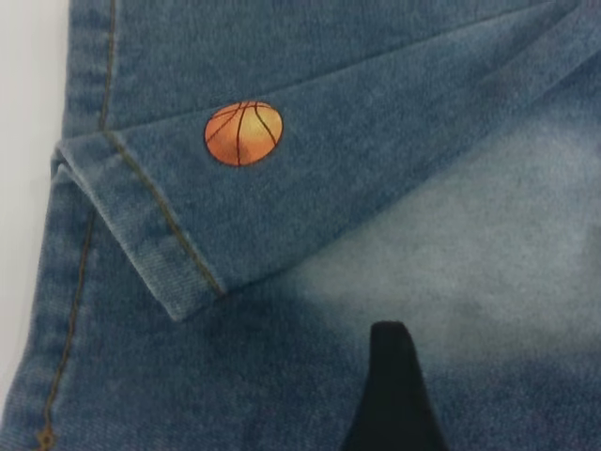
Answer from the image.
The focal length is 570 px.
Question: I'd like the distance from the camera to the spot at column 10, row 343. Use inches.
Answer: 7.1 inches

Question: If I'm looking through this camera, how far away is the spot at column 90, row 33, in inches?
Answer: 8.6 inches

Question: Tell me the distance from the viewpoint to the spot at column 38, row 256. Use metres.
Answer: 0.191 metres

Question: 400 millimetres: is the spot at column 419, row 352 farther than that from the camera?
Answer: no

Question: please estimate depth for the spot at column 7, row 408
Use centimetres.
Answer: 16.3 centimetres

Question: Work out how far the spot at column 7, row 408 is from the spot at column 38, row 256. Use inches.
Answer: 2.0 inches

